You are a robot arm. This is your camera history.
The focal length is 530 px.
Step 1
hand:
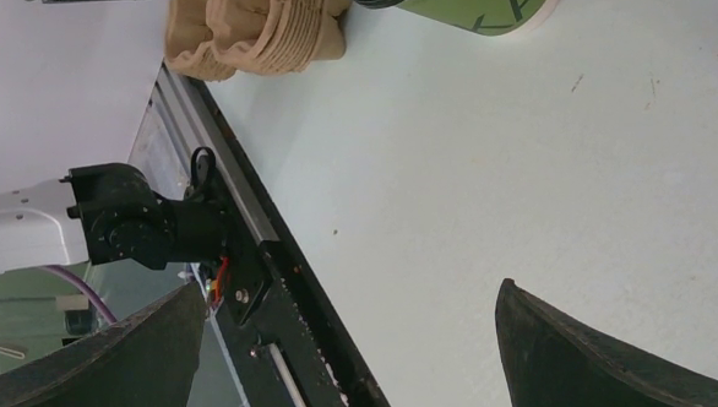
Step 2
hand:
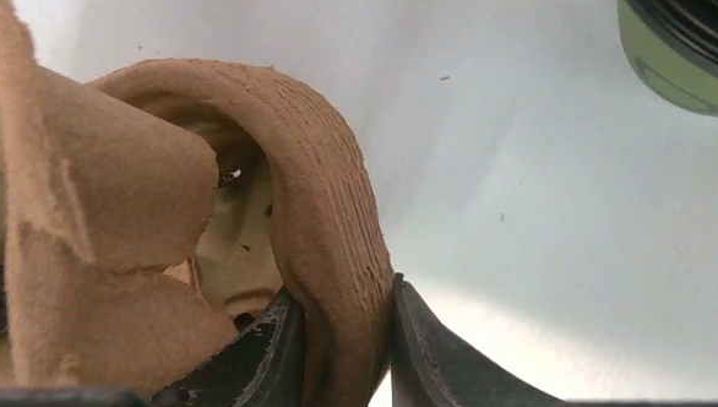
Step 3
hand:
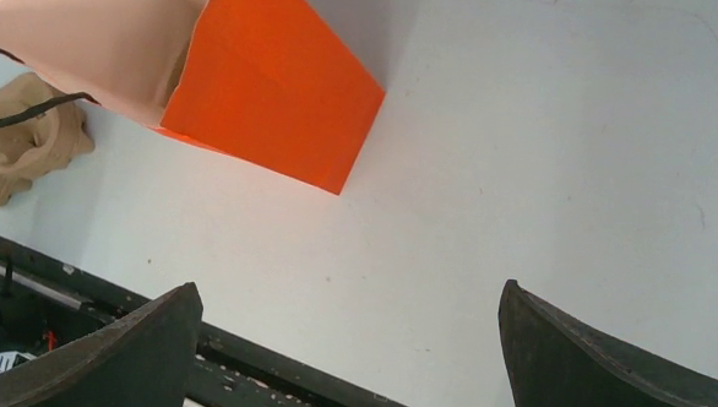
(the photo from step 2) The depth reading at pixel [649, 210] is 17.6 cm.
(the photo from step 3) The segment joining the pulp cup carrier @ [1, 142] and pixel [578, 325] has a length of 67.4 cm.
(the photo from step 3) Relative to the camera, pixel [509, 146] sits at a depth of 48.6 cm.
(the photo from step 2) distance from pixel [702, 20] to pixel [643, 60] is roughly 6.7 cm
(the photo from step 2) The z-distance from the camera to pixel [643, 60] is 14.0 cm.
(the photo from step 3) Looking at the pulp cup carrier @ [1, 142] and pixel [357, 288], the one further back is the pulp cup carrier @ [1, 142].
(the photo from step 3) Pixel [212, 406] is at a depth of 54.3 cm.
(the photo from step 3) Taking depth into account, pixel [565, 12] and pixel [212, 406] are 51.8 cm apart.
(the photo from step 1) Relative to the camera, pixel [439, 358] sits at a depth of 33.9 cm.
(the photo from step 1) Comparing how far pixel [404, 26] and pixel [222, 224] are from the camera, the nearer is pixel [404, 26].
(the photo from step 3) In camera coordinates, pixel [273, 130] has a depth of 38.1 cm.
